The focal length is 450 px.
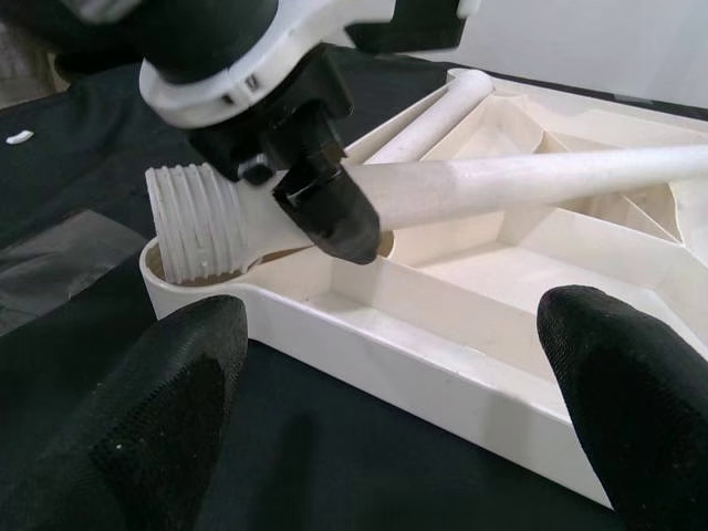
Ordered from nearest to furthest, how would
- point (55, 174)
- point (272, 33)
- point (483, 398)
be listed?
1. point (272, 33)
2. point (483, 398)
3. point (55, 174)

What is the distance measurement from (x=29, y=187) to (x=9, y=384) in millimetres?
179

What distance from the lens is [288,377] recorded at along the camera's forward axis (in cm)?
19.4

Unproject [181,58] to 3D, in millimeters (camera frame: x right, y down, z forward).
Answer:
(-45, -53, 116)

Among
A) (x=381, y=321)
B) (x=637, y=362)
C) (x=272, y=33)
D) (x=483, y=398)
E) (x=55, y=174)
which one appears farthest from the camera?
(x=55, y=174)

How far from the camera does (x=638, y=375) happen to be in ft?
0.218

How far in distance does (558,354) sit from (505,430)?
0.090 meters

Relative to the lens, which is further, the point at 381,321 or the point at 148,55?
the point at 381,321

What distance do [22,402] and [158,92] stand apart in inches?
5.40

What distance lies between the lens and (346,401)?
0.188m

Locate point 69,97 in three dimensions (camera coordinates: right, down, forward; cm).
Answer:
(-28.3, -16.2, 43.8)

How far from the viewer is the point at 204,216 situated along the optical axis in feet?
0.573

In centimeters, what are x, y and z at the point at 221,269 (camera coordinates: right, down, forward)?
(-5.5, 0.4, 18.6)

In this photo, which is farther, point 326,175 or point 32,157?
point 32,157

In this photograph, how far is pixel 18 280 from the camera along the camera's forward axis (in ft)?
0.750

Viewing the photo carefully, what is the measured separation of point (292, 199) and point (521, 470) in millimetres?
134

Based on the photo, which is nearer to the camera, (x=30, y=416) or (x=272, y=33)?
(x=272, y=33)

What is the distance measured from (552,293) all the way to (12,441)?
0.191 metres

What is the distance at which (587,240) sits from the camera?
0.260 m

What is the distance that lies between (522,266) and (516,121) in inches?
6.54

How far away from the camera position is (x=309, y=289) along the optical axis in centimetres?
23.1

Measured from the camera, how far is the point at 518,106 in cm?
38.4

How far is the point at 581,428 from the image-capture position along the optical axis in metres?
0.081
